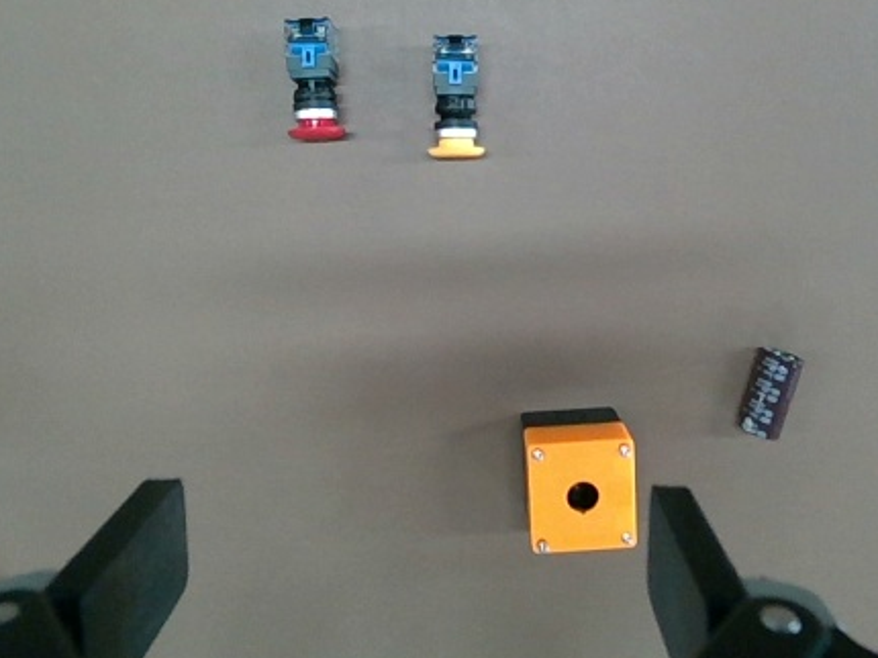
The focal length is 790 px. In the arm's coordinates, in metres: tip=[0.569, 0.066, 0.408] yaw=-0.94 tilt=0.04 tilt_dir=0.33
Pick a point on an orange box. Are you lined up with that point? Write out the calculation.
Orange box: pixel (582, 501)
Spot straight below the gripper: (450, 254)
Offset right in the picture ≈ 0.088 m
Offset up in the picture ≈ -0.164 m
Picture right, in the arm's axes = (cos(yaw), sin(yaw)) = (cos(-0.94), sin(-0.94)) = (0.590, -0.808)
Picture up, in the arm's axes = (-sin(yaw), cos(yaw)) = (0.808, 0.590)
Move = offset right × picture right + offset up × picture up = 0.088 × (0.590, -0.808) + (-0.164) × (0.808, 0.590) = (-0.081, -0.168) m
New position = tip + move = (0.569, 0.066) + (-0.081, -0.168) = (0.488, -0.102) m
Length of the move = √((-0.081)² + (-0.168)²) = 0.187 m
Lined up (within 0.02 m)? 0.187 ≥ 0.02, so no
